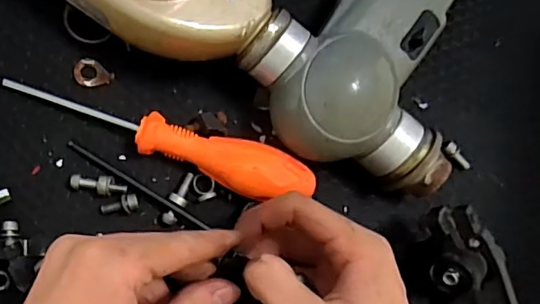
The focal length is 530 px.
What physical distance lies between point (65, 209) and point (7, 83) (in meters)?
0.082

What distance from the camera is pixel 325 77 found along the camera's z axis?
301 millimetres

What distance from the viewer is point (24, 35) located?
0.975 feet

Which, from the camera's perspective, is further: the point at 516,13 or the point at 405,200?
the point at 516,13

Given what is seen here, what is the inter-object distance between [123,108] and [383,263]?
16.9 cm

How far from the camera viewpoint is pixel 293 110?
0.301 meters

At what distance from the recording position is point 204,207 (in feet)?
1.038

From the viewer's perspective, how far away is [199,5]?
285mm

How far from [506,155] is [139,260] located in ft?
0.865

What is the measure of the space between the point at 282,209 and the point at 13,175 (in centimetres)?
15.2

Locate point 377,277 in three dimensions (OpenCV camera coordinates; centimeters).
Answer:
(4.7, 5.7, 25.6)

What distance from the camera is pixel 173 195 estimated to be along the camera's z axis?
0.308 meters

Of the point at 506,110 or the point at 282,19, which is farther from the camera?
the point at 506,110

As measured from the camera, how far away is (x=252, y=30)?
0.297 m

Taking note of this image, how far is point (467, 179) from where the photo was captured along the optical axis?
0.367 meters

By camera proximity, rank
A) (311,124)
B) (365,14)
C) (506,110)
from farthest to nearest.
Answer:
(506,110) > (365,14) > (311,124)

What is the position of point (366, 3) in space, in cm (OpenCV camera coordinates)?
(5.3, -8.7, 33.5)

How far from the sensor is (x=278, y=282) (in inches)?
9.33

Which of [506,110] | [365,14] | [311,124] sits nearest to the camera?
[311,124]

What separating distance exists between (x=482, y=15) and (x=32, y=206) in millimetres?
317

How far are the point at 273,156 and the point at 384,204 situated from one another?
0.086 meters

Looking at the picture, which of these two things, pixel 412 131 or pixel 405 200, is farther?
pixel 405 200

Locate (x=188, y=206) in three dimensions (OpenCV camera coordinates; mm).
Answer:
(-49, 33, 312)
